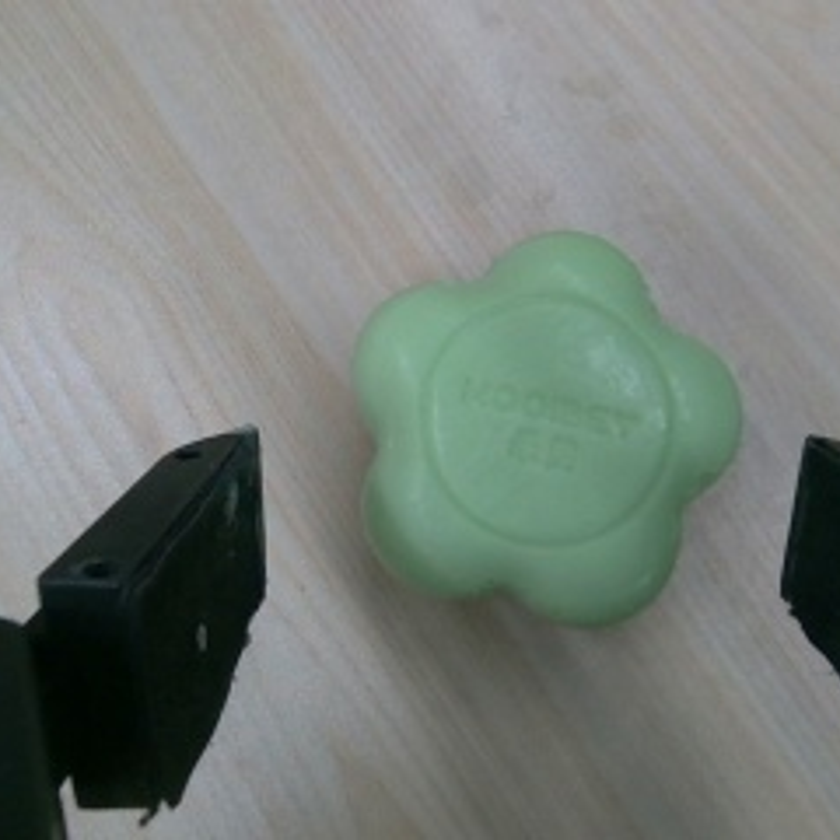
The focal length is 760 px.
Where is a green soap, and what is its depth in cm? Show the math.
Position in the image: (551, 411)
Opposite edges: (354, 380), (730, 461)
Size in the image = √((730 − 354)² + (461 − 380)²) = 385 px
Actual size ≈ 6.2 cm
Distance = focal length × actual size / size in the image = 760 × 6.2 / 385 = 12.2 cm
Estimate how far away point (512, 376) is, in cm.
11.8
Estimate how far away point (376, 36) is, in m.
0.162
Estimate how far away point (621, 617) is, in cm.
11.9
